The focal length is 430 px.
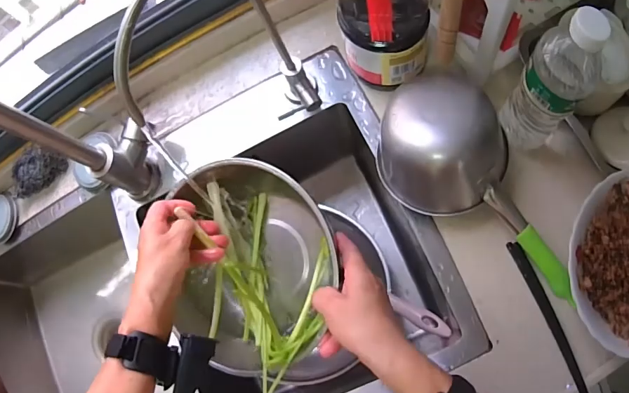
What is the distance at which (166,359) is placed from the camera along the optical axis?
34.7 centimetres

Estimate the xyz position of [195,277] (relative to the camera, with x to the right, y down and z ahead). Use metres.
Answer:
(-0.144, 0.100, 0.507)

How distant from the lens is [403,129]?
409 millimetres

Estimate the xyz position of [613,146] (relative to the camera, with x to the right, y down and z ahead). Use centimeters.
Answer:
(34.2, -5.4, 40.2)

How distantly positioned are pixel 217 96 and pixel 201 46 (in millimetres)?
72

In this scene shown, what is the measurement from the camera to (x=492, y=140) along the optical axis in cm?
39.6

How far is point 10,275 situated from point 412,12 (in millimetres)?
816

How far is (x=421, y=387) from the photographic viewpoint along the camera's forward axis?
1.035 ft

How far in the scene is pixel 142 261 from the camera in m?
0.377

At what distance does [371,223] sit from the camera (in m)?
0.645

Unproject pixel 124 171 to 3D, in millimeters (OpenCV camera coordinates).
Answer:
(-229, -31, 487)

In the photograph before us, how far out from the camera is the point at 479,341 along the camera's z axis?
42.6 cm

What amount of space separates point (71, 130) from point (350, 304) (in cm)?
48.0

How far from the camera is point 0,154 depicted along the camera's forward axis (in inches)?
20.58

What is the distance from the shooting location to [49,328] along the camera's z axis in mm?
682

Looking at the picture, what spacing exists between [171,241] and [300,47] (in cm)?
30.5
